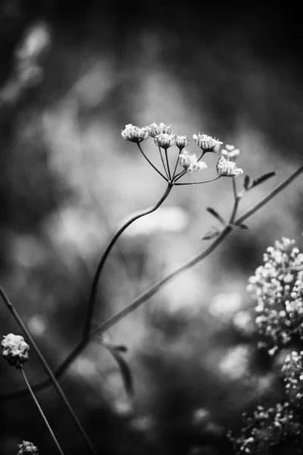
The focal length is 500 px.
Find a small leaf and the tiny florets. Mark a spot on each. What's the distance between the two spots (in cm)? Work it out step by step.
Small leaf: pixel (121, 365), depth ≈ 16.5 cm
Tiny florets: pixel (207, 142), depth ≈ 12.9 cm
Offset across the image ≈ 7.2 cm
Depth offset = 16.5 - 12.9 = 3.6 cm
Total distance = sqrt(offset across the image^2 + depth offset^2) = sqrt(7.2^2 + 3.6^2) = 8.0 cm
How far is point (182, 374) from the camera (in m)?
0.21
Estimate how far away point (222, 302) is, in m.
0.20
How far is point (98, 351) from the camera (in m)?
0.23
